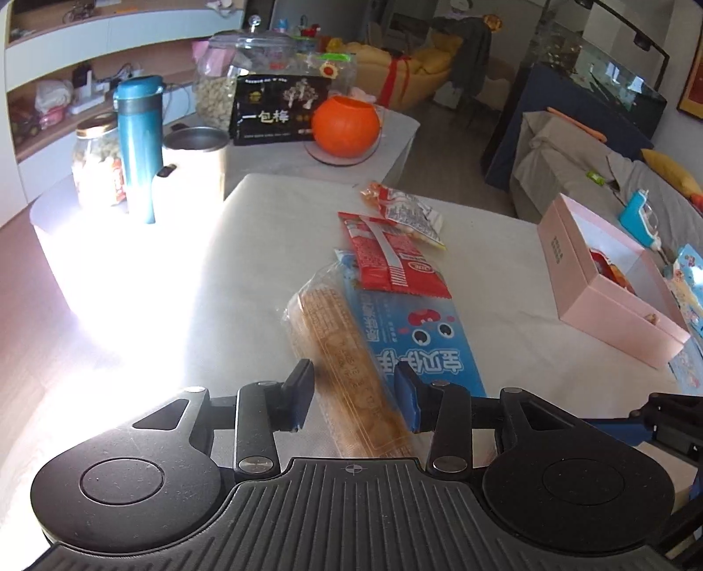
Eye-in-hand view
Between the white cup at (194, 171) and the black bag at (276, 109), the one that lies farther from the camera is the black bag.
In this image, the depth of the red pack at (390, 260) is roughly 23 centimeters.
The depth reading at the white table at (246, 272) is 24 centimeters.
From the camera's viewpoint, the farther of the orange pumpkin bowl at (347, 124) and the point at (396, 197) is the orange pumpkin bowl at (347, 124).
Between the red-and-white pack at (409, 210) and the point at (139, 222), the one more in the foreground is the red-and-white pack at (409, 210).
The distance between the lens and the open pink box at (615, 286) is 24 centimeters.
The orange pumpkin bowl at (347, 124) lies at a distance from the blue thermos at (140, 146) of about 43 centimeters.
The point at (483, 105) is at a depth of 275 centimeters.
